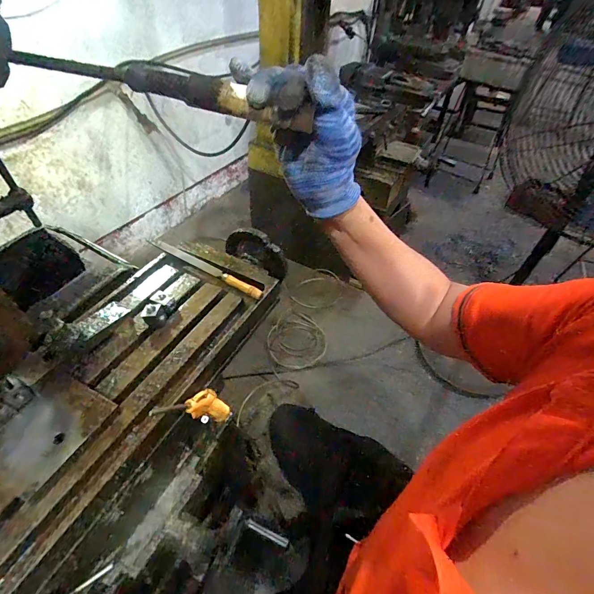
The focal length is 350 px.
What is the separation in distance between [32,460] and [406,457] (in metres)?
1.25

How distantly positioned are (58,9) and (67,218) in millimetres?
843

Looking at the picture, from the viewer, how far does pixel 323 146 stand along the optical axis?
0.27 metres

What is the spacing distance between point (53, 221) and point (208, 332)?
151.2cm

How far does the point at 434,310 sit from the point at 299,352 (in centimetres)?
126.1

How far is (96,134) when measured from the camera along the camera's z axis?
152.8 centimetres

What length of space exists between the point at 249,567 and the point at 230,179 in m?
2.34

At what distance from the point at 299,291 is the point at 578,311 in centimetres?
163.4

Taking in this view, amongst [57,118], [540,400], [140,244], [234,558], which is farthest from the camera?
[140,244]

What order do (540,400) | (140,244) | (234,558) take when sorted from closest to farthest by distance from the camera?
(540,400), (234,558), (140,244)

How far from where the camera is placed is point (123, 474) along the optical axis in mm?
451

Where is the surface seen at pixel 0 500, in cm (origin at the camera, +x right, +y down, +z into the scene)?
(-33.1, 22.7, 39.1)

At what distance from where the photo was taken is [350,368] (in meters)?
1.57

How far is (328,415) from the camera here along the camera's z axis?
1426mm

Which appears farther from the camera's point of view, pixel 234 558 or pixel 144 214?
pixel 144 214

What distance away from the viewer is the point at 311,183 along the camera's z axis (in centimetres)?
30.1

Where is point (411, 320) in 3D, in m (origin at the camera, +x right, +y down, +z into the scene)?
(0.132, 0.026, 0.403)

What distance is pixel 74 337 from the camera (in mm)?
490

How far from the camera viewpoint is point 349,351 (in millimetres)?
1623

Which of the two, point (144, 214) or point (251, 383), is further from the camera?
point (144, 214)

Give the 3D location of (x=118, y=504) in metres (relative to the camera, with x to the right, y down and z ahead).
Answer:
(-0.230, 0.269, 0.453)

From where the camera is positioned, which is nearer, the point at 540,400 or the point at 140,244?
the point at 540,400

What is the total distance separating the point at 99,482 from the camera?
42.6 centimetres
